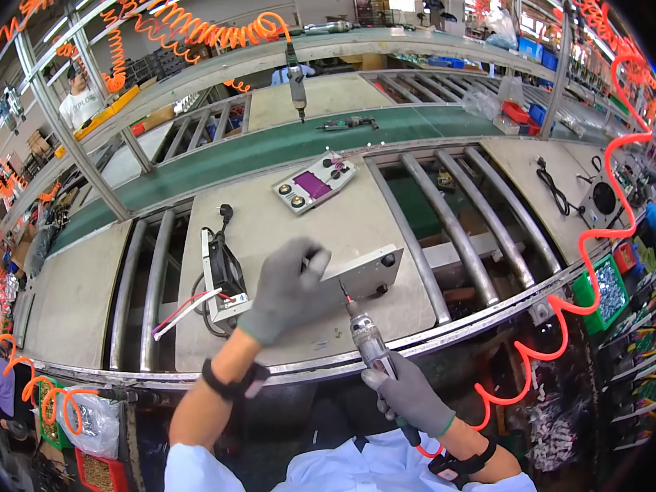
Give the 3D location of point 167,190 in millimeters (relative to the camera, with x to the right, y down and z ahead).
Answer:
(-722, -257, 952)

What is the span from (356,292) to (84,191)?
1.651m

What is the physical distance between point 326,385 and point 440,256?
23.26 inches

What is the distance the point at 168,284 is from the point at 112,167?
1.057 meters

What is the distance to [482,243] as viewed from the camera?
84.4 centimetres

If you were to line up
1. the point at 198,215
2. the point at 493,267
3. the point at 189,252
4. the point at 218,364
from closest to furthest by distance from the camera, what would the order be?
the point at 218,364, the point at 189,252, the point at 198,215, the point at 493,267

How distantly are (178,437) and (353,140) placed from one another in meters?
0.973

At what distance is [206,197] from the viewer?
0.770 metres

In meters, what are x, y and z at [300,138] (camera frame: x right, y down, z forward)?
(-0.104, -0.425, 0.929)

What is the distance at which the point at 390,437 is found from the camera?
16.31 inches

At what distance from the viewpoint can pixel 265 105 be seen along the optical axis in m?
1.161

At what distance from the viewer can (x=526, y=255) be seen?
3.632 feet

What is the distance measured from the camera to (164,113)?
1307 millimetres

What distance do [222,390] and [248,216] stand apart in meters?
0.517

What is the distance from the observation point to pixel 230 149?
992 millimetres

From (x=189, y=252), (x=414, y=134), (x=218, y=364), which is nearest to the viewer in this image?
(x=218, y=364)

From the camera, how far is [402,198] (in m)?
1.854

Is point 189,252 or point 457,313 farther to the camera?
point 457,313

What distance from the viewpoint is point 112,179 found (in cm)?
106.9

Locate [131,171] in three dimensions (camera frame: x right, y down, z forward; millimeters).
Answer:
(-1108, -438, 1065)

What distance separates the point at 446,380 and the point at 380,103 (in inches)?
57.24

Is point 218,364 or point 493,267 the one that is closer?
point 218,364
